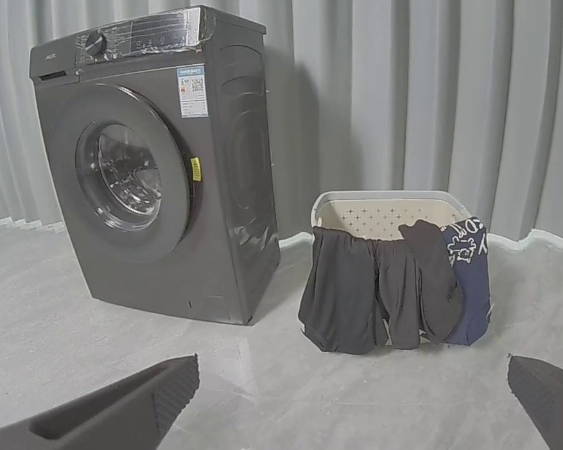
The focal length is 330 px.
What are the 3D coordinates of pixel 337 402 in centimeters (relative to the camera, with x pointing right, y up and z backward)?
(11.5, -41.0, -71.7)

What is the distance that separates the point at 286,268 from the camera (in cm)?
125.4

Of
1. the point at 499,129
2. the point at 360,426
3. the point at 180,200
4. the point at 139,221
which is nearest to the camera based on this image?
the point at 360,426

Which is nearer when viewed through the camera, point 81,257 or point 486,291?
point 486,291

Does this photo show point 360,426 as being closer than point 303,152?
Yes

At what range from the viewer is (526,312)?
0.842 m

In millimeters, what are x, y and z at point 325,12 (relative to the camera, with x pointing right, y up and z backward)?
(127, 720, -996)

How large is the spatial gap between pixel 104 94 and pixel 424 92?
0.994 m

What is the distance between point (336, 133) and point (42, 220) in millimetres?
1708

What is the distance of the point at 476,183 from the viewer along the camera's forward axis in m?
1.118

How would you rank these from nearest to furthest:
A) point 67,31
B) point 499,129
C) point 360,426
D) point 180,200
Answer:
1. point 360,426
2. point 180,200
3. point 499,129
4. point 67,31

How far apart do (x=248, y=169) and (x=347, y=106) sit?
513mm

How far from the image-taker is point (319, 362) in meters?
0.834

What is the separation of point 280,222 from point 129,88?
2.588 ft

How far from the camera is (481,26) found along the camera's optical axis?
89.3cm

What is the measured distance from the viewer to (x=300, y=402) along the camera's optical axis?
73.2cm

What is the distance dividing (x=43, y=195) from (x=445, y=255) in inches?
78.55

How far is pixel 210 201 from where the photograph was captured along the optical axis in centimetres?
80.9

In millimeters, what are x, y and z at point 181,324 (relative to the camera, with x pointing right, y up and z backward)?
(-313, -307, -1025)

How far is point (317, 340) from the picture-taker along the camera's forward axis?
82.4cm

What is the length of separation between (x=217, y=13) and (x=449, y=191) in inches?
41.09

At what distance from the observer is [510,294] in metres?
0.924

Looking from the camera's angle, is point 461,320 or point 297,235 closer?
point 461,320
